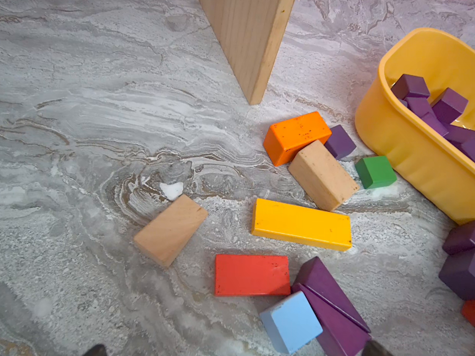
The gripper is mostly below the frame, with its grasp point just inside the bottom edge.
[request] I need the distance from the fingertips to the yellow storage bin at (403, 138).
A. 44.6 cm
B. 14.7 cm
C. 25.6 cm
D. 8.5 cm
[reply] C
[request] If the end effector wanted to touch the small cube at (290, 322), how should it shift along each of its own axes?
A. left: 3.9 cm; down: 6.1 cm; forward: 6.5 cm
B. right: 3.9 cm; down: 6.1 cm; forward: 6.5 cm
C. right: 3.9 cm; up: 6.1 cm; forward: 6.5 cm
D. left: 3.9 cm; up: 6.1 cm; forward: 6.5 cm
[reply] B
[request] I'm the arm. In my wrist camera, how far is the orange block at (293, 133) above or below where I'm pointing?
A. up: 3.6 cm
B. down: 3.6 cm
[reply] A
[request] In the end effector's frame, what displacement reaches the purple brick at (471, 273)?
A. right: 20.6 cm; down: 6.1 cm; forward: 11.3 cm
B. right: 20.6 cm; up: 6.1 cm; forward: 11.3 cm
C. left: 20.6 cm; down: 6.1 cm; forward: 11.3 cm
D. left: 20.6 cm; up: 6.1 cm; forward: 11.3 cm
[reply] A
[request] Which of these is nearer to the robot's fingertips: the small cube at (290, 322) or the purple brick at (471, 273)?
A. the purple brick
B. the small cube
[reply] B
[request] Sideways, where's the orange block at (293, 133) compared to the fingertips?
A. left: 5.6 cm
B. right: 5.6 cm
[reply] B
